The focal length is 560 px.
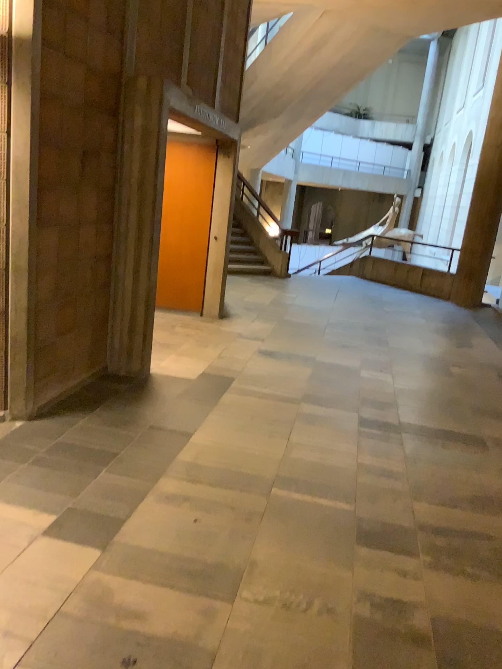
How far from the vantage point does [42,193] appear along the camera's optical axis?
3.31 metres

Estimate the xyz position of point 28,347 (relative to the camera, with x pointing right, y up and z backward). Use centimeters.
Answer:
(-134, -12, -338)

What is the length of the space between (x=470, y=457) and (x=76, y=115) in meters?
3.41

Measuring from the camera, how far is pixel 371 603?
2.24 metres

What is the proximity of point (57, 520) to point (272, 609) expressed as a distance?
1054 millimetres

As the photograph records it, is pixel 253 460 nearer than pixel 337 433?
Yes

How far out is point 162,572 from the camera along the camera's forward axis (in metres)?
2.27

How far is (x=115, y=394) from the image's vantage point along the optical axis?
13.4 feet

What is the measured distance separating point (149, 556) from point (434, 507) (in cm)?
158

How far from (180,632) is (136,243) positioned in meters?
2.93

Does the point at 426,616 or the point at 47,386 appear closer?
the point at 426,616

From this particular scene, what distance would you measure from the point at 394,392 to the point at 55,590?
343 cm

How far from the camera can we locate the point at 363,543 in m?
2.64

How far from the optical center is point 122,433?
136 inches

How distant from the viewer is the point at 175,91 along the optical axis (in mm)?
4469

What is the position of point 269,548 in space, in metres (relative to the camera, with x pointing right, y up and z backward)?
(0.09, -1.00, -2.52)

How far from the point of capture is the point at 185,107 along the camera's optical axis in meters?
4.59

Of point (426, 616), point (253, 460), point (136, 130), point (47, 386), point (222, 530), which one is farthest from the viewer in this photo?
point (136, 130)

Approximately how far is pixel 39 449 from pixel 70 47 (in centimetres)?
239

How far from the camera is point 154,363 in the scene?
4.90 m

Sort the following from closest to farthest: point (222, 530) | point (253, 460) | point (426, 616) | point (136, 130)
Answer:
point (426, 616)
point (222, 530)
point (253, 460)
point (136, 130)

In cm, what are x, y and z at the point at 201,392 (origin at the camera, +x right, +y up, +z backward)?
(-38, -50, -433)

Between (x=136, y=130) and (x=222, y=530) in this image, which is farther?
(x=136, y=130)
